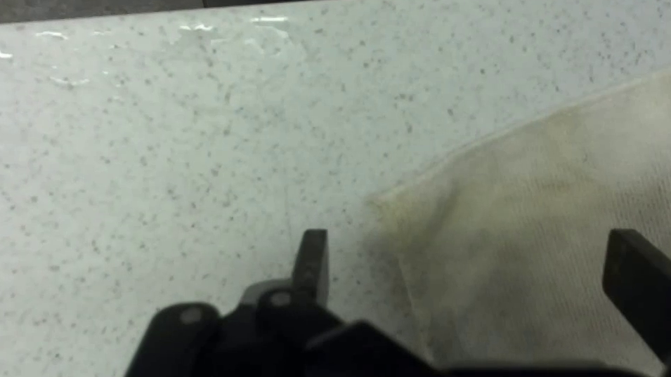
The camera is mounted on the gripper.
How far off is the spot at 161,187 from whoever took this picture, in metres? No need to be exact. Around 0.20 metres.
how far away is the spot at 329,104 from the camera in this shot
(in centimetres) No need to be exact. Somewhere near 20 centimetres.
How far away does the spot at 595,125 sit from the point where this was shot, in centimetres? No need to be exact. Depth: 20 centimetres.
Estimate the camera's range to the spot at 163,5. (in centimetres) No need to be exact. About 105 centimetres from the camera.
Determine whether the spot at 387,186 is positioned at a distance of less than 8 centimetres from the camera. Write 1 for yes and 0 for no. 0
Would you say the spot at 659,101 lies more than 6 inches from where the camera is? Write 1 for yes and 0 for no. 1
